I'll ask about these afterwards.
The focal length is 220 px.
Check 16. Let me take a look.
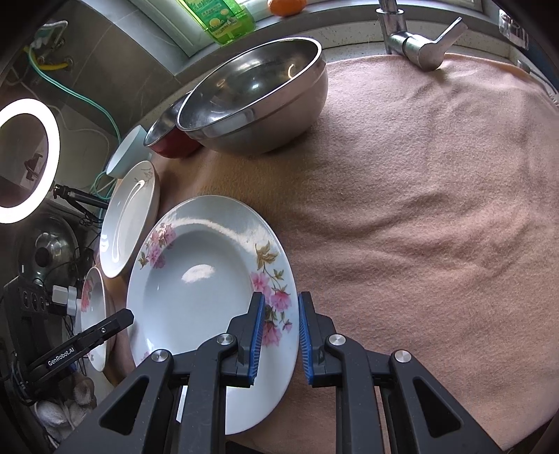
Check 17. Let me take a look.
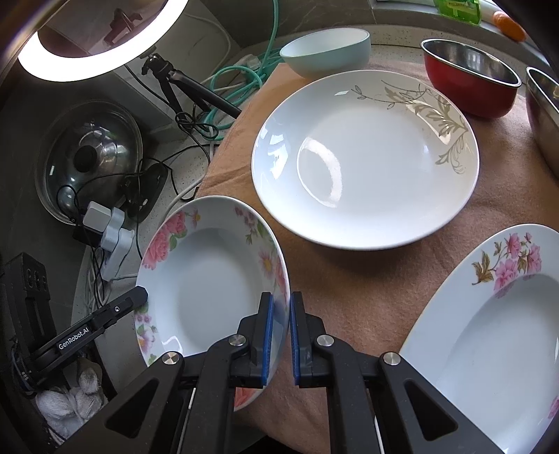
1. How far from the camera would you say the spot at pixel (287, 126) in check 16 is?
142 millimetres.
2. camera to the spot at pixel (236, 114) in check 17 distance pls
278 millimetres.
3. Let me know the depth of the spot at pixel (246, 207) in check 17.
It's 148 millimetres away.
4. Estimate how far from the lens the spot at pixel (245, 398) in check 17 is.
107 millimetres.
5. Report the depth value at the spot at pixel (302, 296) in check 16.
I'd say 113 millimetres.
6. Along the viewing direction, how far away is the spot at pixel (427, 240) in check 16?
Somewhere near 116 millimetres.
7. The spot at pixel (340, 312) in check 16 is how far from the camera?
129 millimetres, roughly.
